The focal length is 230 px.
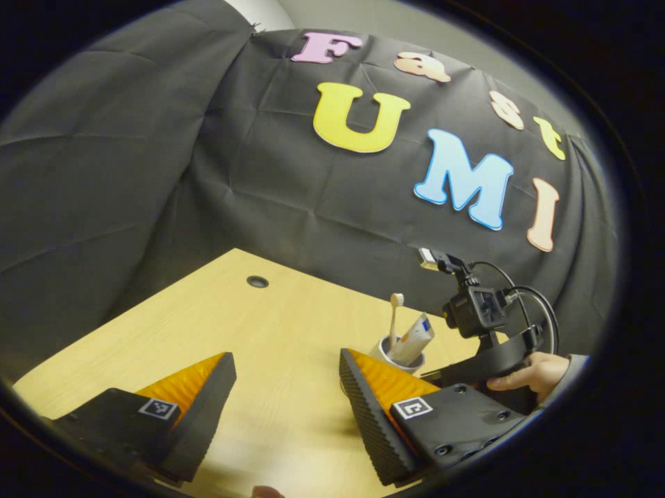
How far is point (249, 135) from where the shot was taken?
0.751 metres

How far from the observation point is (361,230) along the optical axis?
80.2 cm

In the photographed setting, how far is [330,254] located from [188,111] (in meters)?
0.921

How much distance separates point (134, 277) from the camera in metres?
0.666

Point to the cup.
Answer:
(392, 354)

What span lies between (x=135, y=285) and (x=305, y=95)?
1.206m

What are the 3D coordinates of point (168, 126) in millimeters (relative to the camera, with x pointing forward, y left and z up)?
(563, 602, 565)

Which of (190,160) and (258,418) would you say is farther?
(190,160)

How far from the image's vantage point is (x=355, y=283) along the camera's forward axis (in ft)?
2.731

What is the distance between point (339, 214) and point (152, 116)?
0.836 meters

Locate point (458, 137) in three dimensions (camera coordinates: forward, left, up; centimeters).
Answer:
(70.7, -55.4, 51.6)

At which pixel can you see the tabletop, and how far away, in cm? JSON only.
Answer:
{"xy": [234, 326], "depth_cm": 38.2}

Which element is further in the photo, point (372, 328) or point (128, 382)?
point (372, 328)

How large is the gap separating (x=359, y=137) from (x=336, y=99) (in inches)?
9.05

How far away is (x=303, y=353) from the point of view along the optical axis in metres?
0.384

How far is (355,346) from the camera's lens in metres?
0.460

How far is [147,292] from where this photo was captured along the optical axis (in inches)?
30.62

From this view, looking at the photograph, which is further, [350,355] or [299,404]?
[299,404]

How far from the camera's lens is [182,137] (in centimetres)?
66.8
